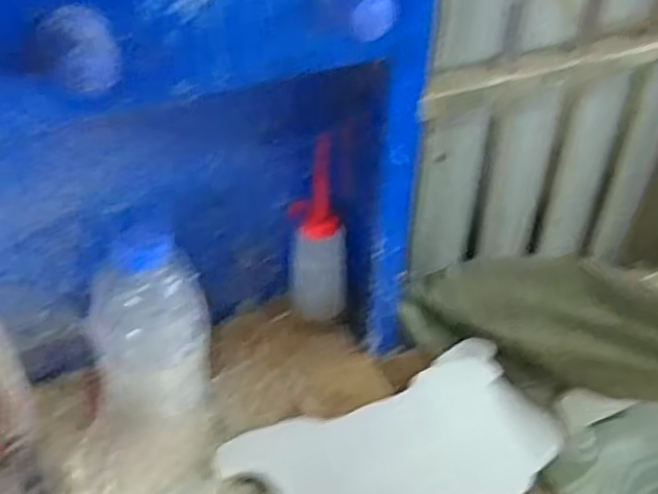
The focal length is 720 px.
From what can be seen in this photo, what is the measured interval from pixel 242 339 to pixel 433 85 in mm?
320

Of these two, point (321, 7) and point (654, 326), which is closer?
point (321, 7)

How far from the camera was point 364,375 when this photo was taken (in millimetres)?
641

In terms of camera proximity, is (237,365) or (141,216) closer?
(141,216)

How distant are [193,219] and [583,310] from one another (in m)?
0.384

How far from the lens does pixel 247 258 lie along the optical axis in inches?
25.89

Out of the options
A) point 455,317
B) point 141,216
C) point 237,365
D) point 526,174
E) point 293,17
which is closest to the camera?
point 293,17

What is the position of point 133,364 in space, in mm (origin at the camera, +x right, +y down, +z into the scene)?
(-149, 89, 547)

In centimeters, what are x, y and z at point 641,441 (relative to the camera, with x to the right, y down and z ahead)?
(37.1, 23.0, 86.0)

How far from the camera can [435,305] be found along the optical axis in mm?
750

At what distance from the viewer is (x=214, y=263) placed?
0.641 metres

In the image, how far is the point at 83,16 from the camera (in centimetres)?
36.6

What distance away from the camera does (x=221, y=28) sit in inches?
16.03

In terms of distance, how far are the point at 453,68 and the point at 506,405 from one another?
0.334 metres

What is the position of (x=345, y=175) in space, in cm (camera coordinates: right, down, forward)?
(1.4, -6.3, 62.9)

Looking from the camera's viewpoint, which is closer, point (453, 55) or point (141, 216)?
point (141, 216)

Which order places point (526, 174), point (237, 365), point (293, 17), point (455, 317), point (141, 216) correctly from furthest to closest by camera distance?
point (526, 174) > point (455, 317) > point (237, 365) > point (141, 216) > point (293, 17)

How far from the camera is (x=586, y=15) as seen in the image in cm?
74.5

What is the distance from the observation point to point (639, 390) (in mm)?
715

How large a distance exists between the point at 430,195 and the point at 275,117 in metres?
0.312

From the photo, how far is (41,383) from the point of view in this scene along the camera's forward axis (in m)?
0.656

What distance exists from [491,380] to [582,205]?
1.227 ft

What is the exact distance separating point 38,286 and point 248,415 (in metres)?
0.204
